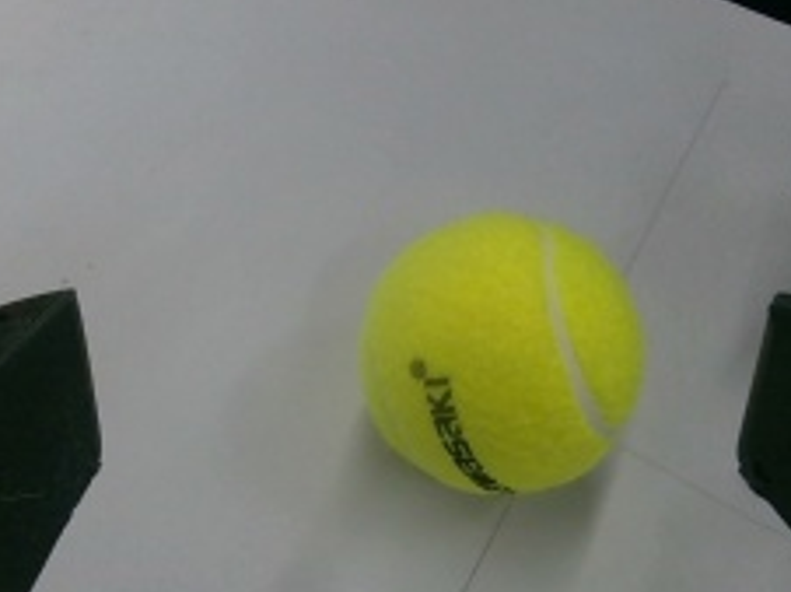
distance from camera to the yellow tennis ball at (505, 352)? I'd say 0.152 m.
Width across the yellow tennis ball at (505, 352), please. 0.061 m
